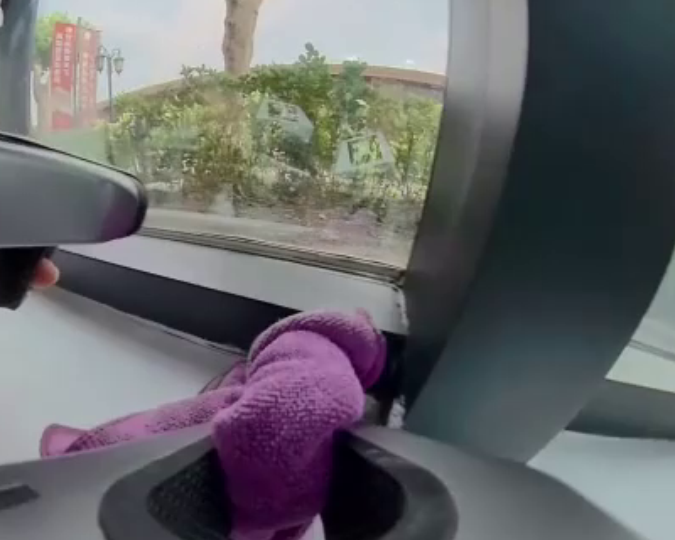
Q: What's the range from the camera to the ledge @ (83, 373)?
(A) 0.236 m
(B) 0.506 m
(C) 0.110 m
(D) 1.088 m
A: (C) 0.110 m
Q: Compare the spot at (446, 275) with the spot at (211, 299): which one is closer to the camera?
(A) the spot at (211, 299)
(B) the spot at (446, 275)
A: (B) the spot at (446, 275)
Q: Calculate the distance from the spot at (464, 311) to the ledge @ (83, 373).
(A) 0.128 m
(B) 0.074 m
(C) 0.376 m
(D) 0.219 m
A: (D) 0.219 m
